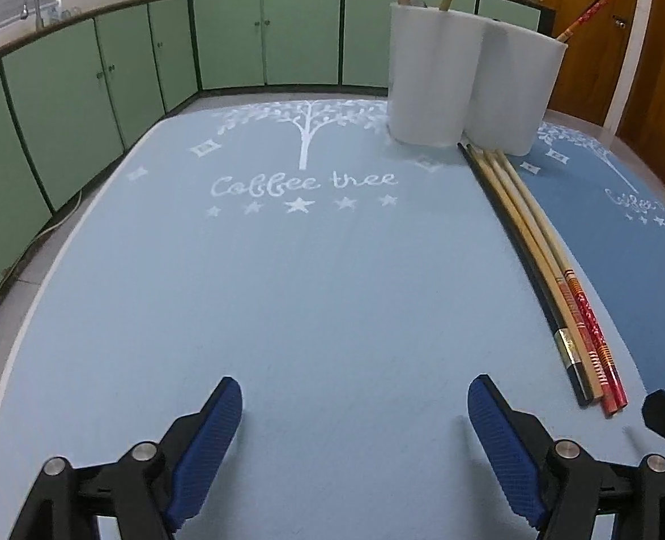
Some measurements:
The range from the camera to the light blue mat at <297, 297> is 0.166 meters.
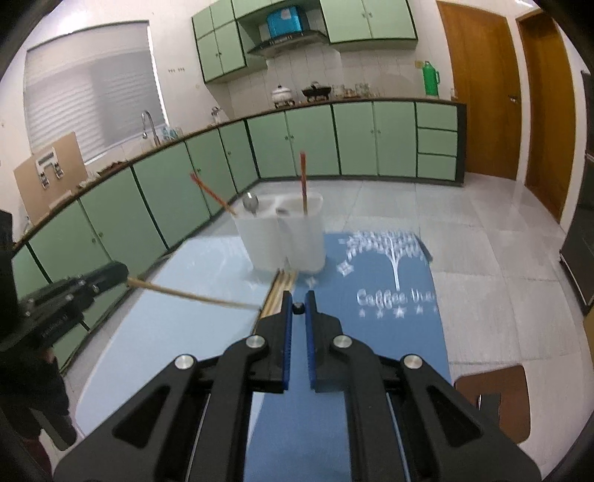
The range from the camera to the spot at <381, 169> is 1.920 meters.
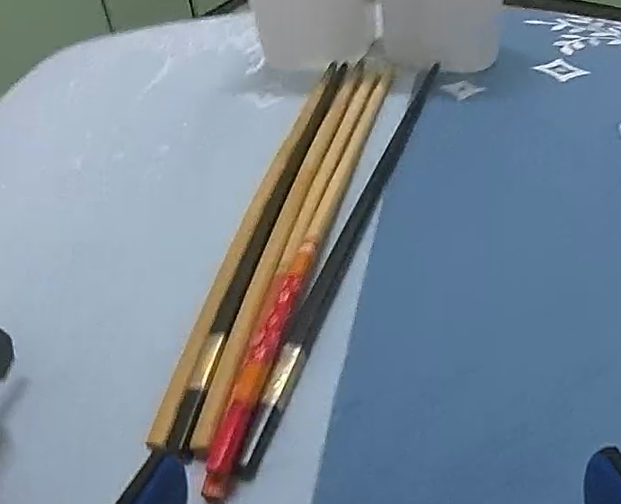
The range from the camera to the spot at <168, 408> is 0.154 meters.
